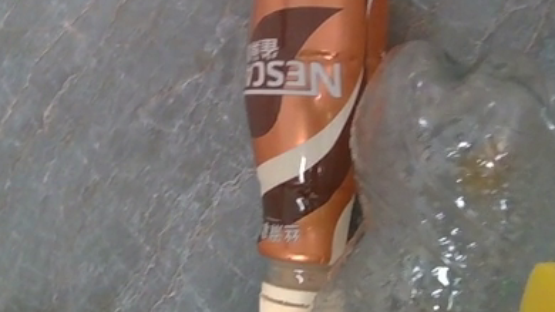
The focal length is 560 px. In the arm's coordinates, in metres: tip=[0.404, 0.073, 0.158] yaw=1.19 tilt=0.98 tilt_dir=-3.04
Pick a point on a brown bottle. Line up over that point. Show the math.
Brown bottle: pixel (312, 140)
Where the gripper would land: (413, 291)
Gap right in the image ≈ -0.034 m
Gap up in the image ≈ 0.051 m
Image right, in the arm's axes = (cos(yaw), sin(yaw)) = (cos(1.19), sin(1.19)) = (0.372, 0.928)
Image up, in the arm's axes = (-sin(yaw), cos(yaw)) = (-0.928, 0.372)
Move = gap right * image right + gap up * image up = -0.034 * (0.372, 0.928) + 0.051 * (-0.928, 0.372) = (-0.060, -0.013) m
Target = tip + move = (0.404, 0.073) + (-0.060, -0.013) = (0.344, 0.060) m
Distance to move = sqrt((-0.060)^2 + (-0.013)^2) = 0.061 m
Already lined up (within 0.02 m)? 0.061 >= 0.02, so no
